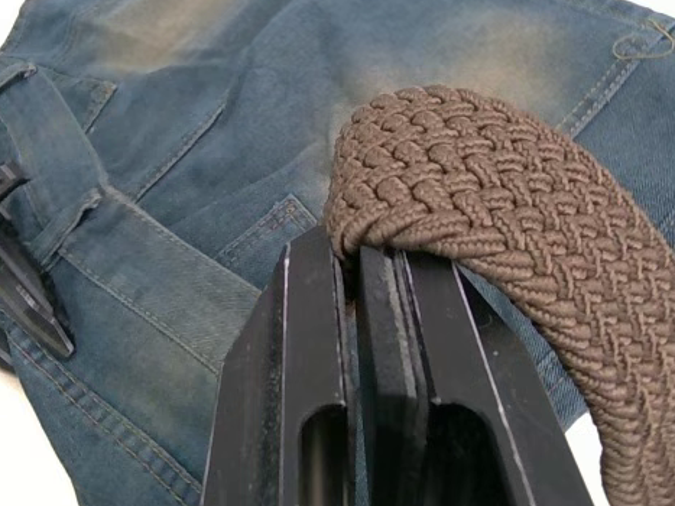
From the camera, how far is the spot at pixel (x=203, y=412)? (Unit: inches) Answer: 10.4 inches
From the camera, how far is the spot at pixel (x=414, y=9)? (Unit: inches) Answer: 14.0 inches
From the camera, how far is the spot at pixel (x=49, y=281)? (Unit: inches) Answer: 12.0 inches
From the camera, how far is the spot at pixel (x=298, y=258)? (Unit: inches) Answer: 3.2 inches
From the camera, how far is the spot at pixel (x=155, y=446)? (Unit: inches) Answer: 10.4 inches
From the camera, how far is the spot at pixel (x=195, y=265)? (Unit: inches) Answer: 11.7 inches
